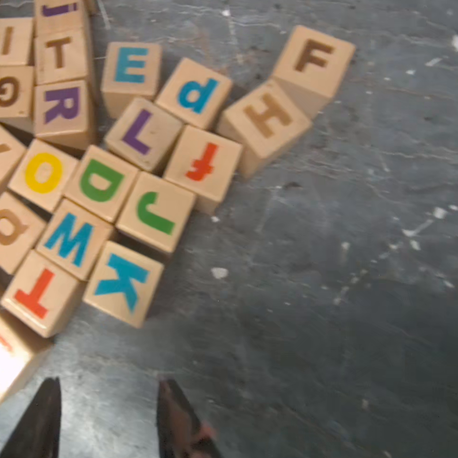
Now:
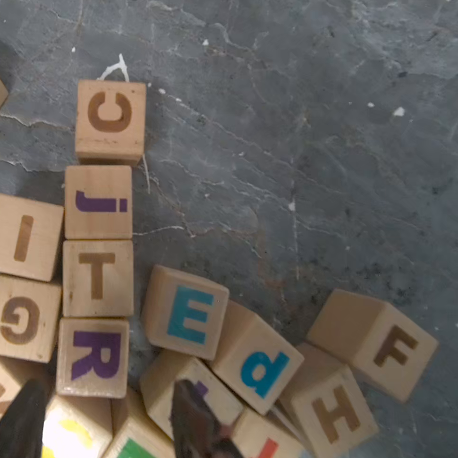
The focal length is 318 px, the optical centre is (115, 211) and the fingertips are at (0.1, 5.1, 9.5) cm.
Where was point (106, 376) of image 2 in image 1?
[70, 117]
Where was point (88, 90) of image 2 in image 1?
out of view
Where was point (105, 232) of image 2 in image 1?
[63, 25]
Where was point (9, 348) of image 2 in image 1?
[0, 111]
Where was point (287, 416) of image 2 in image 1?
[224, 126]
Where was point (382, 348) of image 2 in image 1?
[300, 58]
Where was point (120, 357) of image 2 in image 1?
[80, 103]
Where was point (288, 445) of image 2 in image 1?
[227, 146]
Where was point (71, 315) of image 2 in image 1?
[42, 82]
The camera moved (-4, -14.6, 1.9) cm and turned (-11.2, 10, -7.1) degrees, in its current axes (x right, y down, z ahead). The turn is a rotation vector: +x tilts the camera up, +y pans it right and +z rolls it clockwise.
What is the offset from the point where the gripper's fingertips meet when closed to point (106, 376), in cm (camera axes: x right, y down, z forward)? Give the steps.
In image 1: (70, 117)
Lens distortion: small
Corrected for the turn = (70, 117) rotated by (11.2, -10, 7.1) degrees = (23, 29)
Disparity in y = 29 - 376 = -347 px
Pixels from centre = 29 - 211 = -182 px
Depth = (focal length * move down - pixels from centre * move ahead) / disparity = (318 * (-14.6) - (-182) * 1.9) / (-347) = (-4642.8 - (-345.8)) / (-347) = -4297 / (-347) = 12.4 cm
Right of the camera ≈ -0.3 cm
Down from the camera ≈ 6.0 cm
Offset = (right, down, depth) - fingertips = (-0.3, 6.0, 12.4) - (0.1, 5.1, 9.5) = (-0.4, 0.9, 2.9) cm
Between the fingers? no
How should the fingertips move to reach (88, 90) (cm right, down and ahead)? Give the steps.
In image 1: out of view, so can't triangulate
Depth by eye ≈ 13.5 cm
Right of the camera ≈ -1.1 cm
Down from the camera ≈ -4.8 cm
Offset = (right, down, depth) - fingertips = (-1.1, -4.8, 13.5) - (0.1, 5.1, 9.5) = (-1.2, -9.9, 4.0) cm
Between the fingers? no
